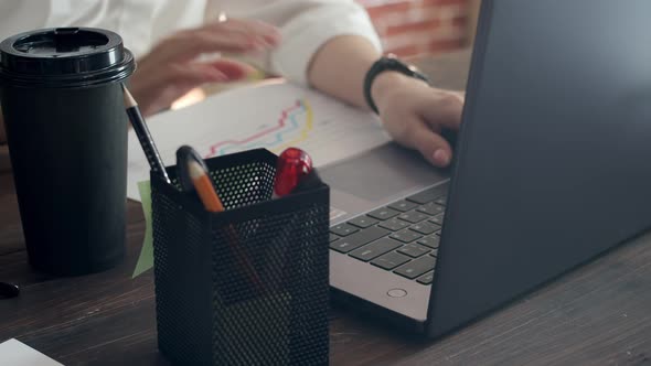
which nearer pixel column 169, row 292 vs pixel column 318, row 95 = Pixel column 169, row 292
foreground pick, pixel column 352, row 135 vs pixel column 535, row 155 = Pixel column 535, row 155
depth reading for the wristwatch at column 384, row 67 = 1.172 metres
